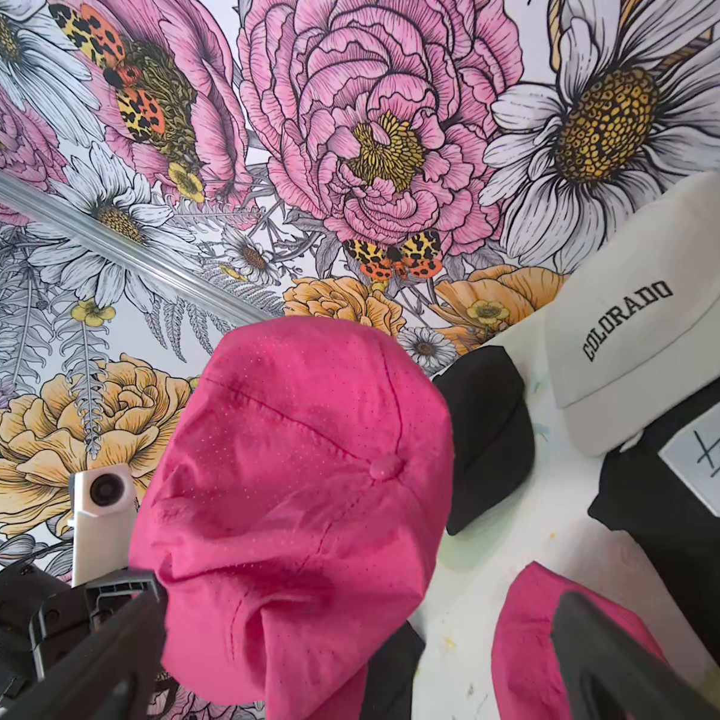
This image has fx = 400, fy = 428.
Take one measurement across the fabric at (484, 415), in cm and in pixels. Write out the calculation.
Real span: about 19.2 cm
Edges: (478, 348), (492, 506)
Span in pixels = sqrt((492 - 478)^2 + (506 - 348)^2) = 159 px
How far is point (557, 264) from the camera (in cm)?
52.6
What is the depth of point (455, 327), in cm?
68.3
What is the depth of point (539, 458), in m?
0.46
